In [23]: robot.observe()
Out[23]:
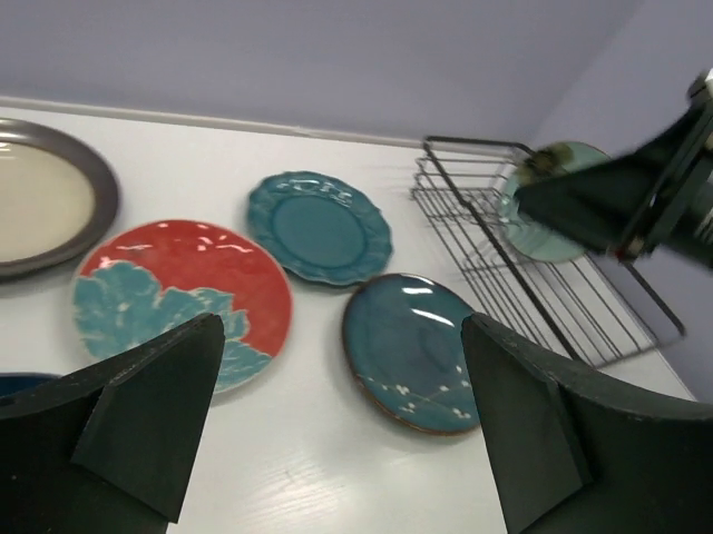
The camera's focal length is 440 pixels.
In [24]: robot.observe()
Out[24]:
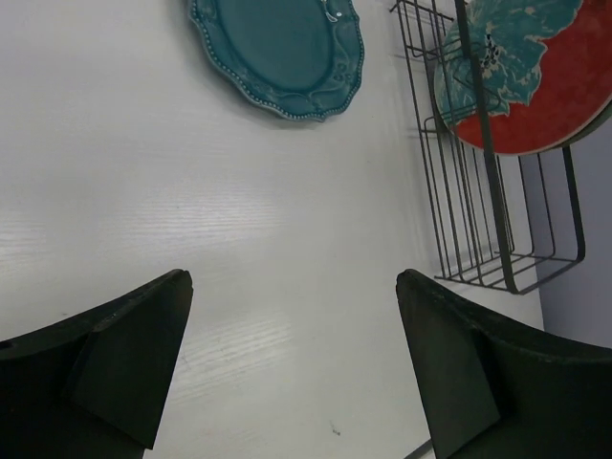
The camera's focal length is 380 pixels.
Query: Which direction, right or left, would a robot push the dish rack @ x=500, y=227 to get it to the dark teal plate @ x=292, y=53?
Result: left
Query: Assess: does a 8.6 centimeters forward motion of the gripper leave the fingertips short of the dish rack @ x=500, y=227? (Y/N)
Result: Y
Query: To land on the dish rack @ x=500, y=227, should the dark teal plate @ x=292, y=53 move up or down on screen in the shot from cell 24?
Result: down
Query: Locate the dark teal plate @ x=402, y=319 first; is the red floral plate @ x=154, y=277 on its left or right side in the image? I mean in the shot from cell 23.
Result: left
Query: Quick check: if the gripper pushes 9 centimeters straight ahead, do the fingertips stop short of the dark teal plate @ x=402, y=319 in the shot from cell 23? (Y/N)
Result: Y
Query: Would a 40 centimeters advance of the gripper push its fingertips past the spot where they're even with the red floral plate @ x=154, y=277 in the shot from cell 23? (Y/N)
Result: Y
